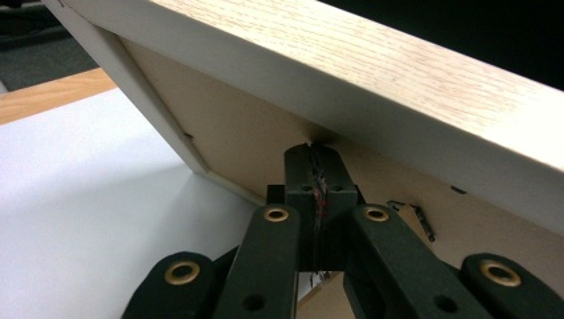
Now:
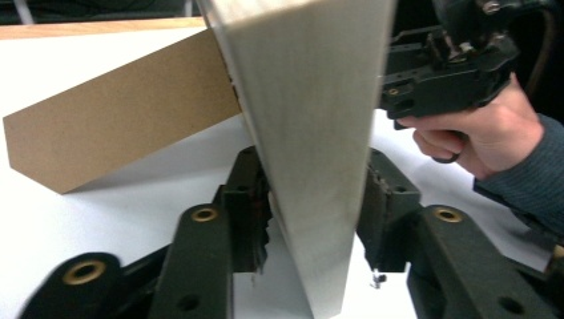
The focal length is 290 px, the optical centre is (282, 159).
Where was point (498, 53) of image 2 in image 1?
out of view
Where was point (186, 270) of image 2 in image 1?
on the gripper
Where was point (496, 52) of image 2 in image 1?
out of view
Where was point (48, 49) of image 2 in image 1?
[41, 131]
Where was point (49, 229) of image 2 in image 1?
out of view
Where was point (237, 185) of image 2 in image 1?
on the gripper
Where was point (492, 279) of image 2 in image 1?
on the gripper
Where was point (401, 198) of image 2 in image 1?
on the gripper
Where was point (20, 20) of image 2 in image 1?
out of view
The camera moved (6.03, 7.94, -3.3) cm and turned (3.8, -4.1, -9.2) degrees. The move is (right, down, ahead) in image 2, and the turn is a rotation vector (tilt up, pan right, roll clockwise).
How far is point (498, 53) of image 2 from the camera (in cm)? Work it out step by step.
Match in image 1: out of view, so can't triangulate
Estimated depth ~ 17.5 cm
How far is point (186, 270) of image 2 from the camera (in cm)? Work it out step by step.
Match in image 1: it moves with the camera, so can't triangulate
Estimated depth ~ 5.4 cm
